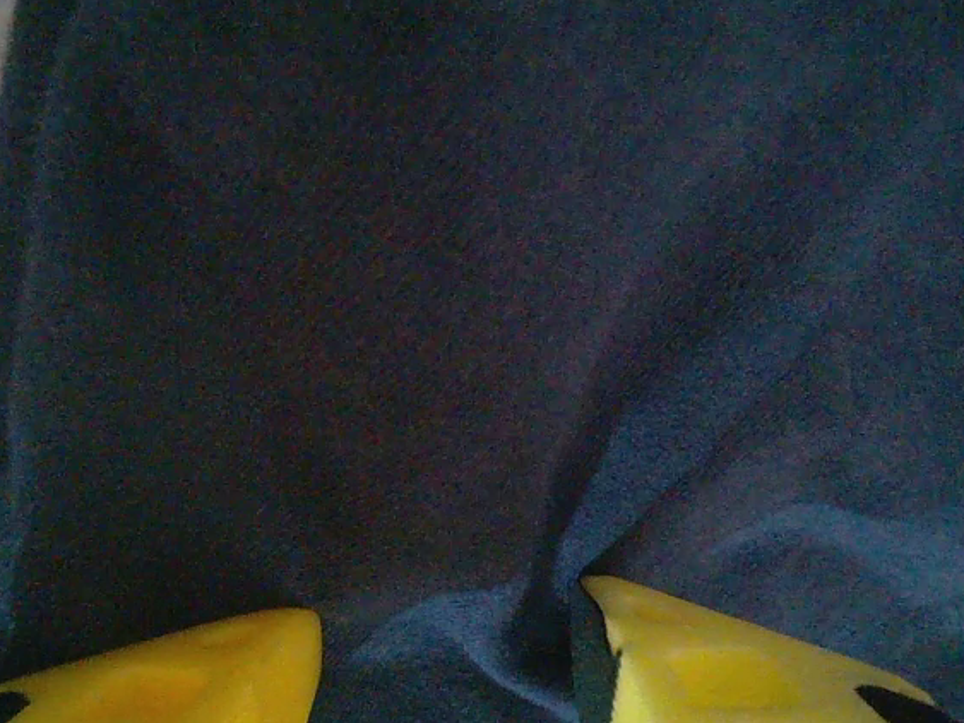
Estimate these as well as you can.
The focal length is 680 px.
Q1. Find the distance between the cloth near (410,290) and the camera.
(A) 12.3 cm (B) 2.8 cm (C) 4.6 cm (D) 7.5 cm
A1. (D) 7.5 cm

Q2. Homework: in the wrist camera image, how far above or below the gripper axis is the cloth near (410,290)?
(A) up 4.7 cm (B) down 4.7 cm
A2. (A) up 4.7 cm

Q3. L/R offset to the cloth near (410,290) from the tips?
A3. Left 0.3 cm

